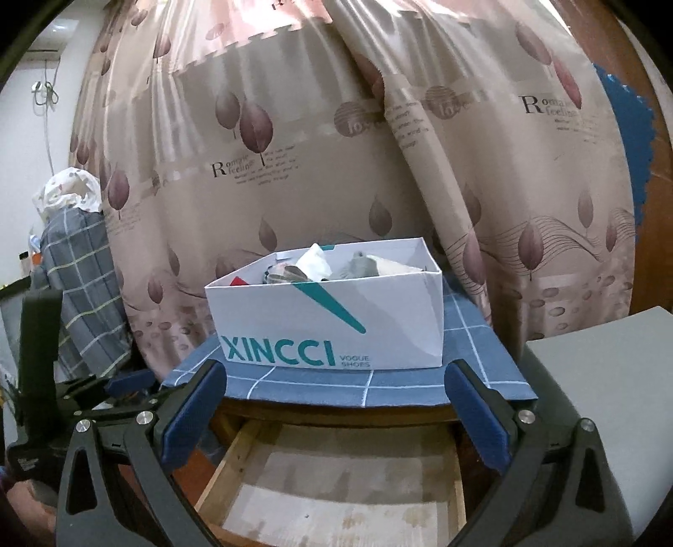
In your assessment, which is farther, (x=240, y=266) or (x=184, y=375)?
(x=240, y=266)

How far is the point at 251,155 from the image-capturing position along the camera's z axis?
55.8 centimetres

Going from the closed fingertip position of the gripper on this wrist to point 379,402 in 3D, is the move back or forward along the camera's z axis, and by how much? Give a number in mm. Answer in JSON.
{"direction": "forward", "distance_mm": 97}

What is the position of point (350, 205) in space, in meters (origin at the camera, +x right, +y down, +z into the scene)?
(0.034, -0.181, 0.567)

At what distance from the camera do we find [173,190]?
572 mm

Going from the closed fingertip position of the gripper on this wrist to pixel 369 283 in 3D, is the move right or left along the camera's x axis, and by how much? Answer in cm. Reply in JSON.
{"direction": "right", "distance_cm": 3.3}

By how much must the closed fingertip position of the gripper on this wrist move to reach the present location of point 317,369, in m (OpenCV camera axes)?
(-0.023, 0.066, 0.174)

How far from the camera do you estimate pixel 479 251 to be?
391mm

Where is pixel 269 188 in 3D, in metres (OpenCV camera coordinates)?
(-0.162, -0.238, 0.591)

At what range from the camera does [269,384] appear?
273mm

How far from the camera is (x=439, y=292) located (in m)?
0.24

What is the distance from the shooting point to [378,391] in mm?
242

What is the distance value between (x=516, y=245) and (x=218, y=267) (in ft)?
2.37

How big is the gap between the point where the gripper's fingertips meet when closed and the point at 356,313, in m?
0.14

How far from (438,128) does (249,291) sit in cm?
46.4

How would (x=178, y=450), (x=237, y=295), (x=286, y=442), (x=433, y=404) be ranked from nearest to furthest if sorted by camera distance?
(x=178, y=450) < (x=433, y=404) < (x=237, y=295) < (x=286, y=442)

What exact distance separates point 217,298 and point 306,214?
359 millimetres

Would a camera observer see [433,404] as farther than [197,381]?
Yes

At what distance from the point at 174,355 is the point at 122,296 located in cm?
28.2

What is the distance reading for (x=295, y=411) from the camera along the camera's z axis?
0.27m

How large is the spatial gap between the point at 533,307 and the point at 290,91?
710 mm

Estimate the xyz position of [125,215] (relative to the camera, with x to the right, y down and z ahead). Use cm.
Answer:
(-66.8, -22.3, 60.3)

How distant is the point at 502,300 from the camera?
489 mm

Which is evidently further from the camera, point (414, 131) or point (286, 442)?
point (286, 442)

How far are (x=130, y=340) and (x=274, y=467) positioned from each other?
0.83m

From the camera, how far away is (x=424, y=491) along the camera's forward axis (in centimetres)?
28.9

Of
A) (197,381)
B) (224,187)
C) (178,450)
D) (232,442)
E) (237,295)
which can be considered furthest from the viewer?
(224,187)
